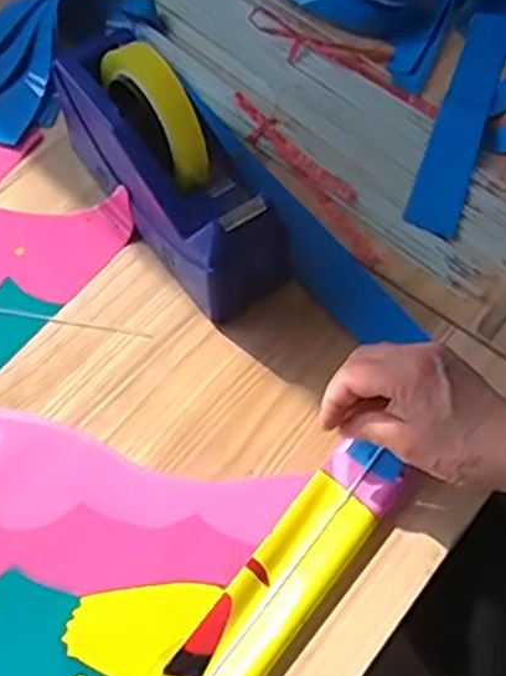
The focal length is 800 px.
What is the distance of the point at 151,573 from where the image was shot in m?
0.496

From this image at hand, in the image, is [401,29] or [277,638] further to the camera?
[401,29]

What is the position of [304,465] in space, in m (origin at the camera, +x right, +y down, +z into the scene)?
(0.034, 0.084, 0.524)

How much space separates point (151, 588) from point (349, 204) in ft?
1.047

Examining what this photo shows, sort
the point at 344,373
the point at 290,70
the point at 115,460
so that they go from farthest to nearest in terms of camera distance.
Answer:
the point at 290,70 → the point at 115,460 → the point at 344,373

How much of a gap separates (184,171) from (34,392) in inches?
7.22

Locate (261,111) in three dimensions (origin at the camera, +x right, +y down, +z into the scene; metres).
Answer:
(0.007, -0.189, 0.672)

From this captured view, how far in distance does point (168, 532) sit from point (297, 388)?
13.1 centimetres

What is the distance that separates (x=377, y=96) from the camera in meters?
0.675

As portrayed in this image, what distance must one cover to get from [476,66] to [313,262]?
0.824ft

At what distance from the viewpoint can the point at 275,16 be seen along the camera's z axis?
715 mm

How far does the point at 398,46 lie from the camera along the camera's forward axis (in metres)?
0.721

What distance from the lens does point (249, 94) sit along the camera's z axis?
0.683 m

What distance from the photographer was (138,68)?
53.7cm

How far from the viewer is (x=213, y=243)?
1.688 ft

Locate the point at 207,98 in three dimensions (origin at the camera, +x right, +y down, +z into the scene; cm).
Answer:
(-3.7, -20.1, 68.2)

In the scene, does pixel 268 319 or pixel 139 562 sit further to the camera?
pixel 268 319

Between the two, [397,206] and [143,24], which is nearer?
[397,206]

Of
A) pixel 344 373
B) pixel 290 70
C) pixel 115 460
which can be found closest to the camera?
pixel 344 373

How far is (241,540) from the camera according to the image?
0.504 metres

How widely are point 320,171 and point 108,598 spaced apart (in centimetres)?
35.3

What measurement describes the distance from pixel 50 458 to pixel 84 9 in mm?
402

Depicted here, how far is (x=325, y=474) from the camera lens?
1.701 feet
